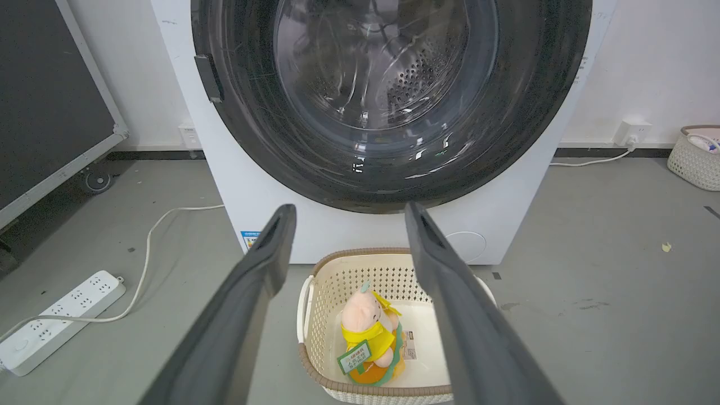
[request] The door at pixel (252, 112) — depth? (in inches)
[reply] 15.9 inches.
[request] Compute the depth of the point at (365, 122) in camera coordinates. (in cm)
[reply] 48.6 centimetres.
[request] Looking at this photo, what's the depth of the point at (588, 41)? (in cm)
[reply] 34.9 centimetres.
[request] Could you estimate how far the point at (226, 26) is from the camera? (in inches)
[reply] 13.4 inches.
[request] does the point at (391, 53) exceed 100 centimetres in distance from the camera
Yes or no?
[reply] No.
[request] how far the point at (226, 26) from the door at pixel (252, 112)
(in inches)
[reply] 4.4 inches.
